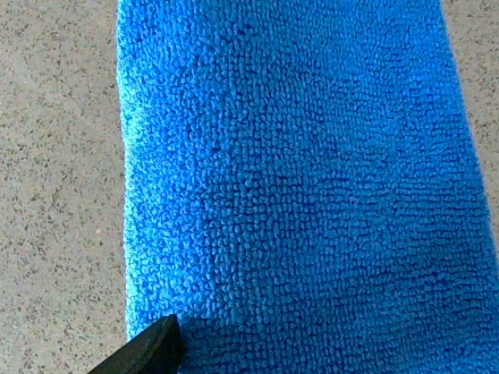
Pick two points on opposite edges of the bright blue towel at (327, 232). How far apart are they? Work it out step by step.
Real size ≈ 9.6 cm
Endpoints: (126, 241), (489, 226)
Size in the image = √((489 - 126)² + (241 - 226)²) = 363 px
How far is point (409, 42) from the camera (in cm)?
13.5
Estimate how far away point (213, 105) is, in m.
0.103
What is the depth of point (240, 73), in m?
0.106
